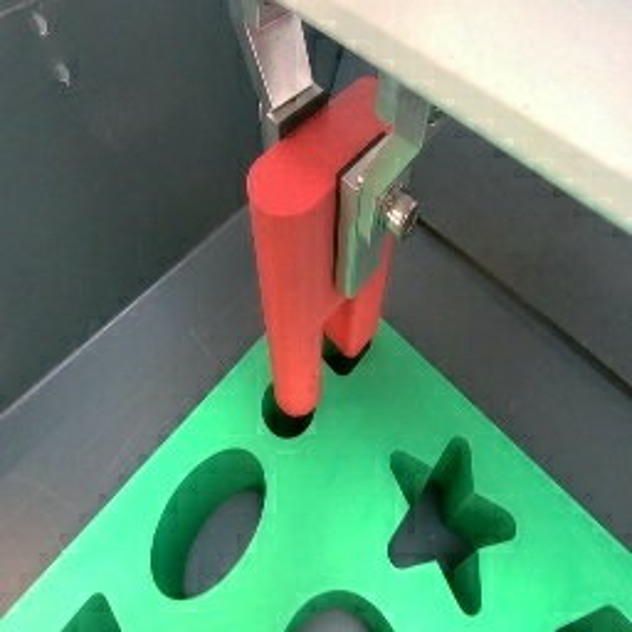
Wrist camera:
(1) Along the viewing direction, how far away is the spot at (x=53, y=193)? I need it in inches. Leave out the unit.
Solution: 8.9
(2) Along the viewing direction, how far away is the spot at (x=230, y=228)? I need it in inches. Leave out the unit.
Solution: 12.4
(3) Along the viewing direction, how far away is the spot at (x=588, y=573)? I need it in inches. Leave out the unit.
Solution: 6.1
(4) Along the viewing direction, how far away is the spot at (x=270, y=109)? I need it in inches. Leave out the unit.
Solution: 4.9
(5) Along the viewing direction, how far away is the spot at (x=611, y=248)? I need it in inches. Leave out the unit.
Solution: 9.5
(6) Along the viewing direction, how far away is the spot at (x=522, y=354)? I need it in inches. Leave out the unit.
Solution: 10.2
